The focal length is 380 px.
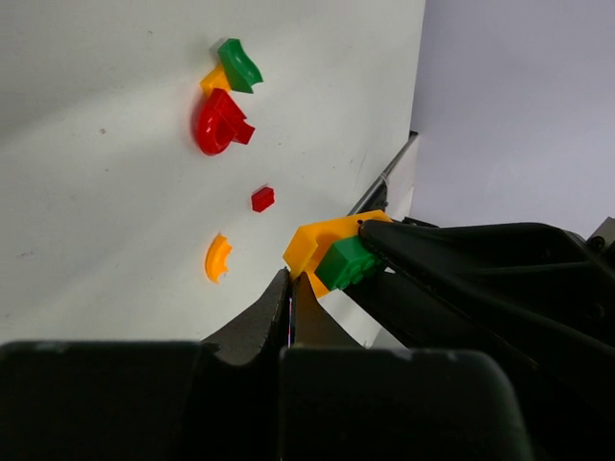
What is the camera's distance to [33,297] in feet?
0.67

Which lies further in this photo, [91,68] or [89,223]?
[89,223]

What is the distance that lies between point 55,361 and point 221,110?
0.821ft

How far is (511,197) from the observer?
786 mm

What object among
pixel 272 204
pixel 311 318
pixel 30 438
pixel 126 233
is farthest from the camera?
pixel 272 204

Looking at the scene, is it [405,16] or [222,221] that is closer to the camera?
[222,221]

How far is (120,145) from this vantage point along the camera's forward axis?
22.2cm

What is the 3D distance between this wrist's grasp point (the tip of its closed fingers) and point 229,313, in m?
0.25

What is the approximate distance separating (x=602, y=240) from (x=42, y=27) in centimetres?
25.1

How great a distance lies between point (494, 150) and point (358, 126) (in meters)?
0.37

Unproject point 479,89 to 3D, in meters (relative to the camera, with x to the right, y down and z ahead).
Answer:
(0.320, -0.265, 0.691)

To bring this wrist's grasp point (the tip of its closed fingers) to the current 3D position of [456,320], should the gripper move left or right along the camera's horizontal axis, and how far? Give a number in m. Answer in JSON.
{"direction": "right", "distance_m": 0.054}

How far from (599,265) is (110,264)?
0.830 ft

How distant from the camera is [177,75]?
0.24m

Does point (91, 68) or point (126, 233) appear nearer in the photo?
point (91, 68)

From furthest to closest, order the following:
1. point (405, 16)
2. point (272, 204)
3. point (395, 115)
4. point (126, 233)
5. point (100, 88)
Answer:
1. point (395, 115)
2. point (405, 16)
3. point (272, 204)
4. point (126, 233)
5. point (100, 88)

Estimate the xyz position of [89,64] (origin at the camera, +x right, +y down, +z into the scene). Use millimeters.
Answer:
(-112, -87, 193)

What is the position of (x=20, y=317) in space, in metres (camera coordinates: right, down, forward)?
(-0.155, 0.046, 0.202)

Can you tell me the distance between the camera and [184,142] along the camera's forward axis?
0.866ft

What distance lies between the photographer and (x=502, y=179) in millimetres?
774

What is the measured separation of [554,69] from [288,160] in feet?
1.71

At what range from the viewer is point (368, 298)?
0.14 metres

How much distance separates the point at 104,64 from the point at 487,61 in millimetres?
660

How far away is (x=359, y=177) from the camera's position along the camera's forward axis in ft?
1.95

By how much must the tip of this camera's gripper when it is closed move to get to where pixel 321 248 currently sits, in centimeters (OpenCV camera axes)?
(1.1, -1.2, -2.0)

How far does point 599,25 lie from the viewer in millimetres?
556

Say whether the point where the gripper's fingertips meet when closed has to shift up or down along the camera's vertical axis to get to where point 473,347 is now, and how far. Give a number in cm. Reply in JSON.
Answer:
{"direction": "down", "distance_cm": 1.8}
